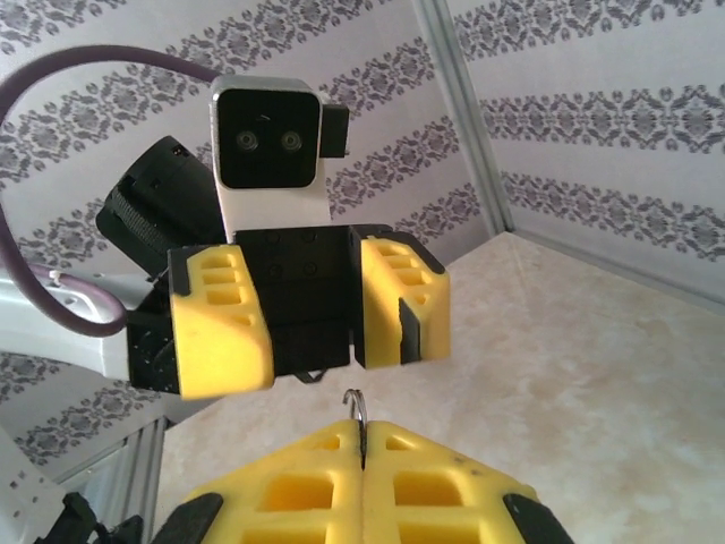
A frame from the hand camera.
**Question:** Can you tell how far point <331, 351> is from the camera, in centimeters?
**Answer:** 21.1 cm

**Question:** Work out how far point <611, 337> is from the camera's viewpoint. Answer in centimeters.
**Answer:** 52.2 cm

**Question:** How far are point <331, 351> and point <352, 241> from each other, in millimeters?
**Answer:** 53 mm

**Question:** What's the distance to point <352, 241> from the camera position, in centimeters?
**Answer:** 20.1 cm

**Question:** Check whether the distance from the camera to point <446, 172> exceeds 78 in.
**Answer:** no

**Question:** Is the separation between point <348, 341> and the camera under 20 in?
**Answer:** yes

